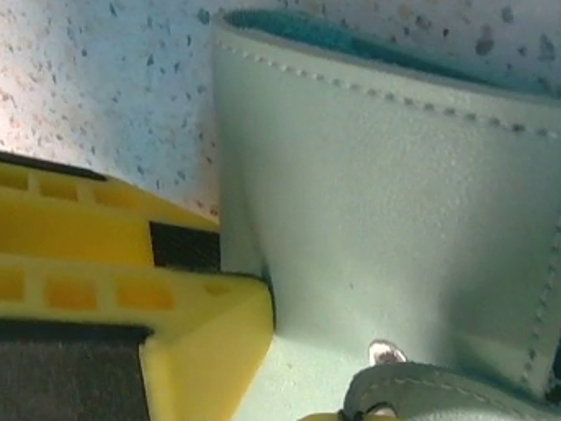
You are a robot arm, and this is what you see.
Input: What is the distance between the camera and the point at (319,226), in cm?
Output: ~10.9 cm
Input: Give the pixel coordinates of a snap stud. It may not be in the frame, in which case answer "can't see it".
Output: (381,349)
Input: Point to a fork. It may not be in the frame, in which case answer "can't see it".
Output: can't see it
